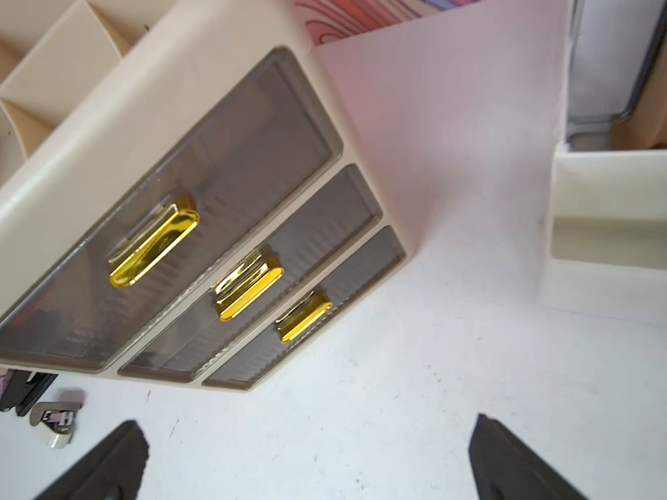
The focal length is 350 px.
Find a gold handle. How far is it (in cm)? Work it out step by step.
Location: (175, 217)
Edges: (109, 279), (192, 202)
Apparent span = √((192 − 109)² + (279 − 202)²) = 113 px
True span ≈ 5.5 cm
Depth = focal length × true span ÷ apparent span = 350 × 5.5 ÷ 113 = 17.0 cm
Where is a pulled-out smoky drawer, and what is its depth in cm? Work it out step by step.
Location: (341, 210)
Edges: (150, 377), (368, 188)
Apparent span = √((368 − 150)² + (377 − 188)²) = 289 px
True span ≈ 19.4 cm
Depth = focal length × true span ÷ apparent span = 350 × 19.4 ÷ 289 = 23.5 cm
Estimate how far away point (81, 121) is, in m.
0.135
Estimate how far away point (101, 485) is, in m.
0.078
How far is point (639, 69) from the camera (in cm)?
22.4
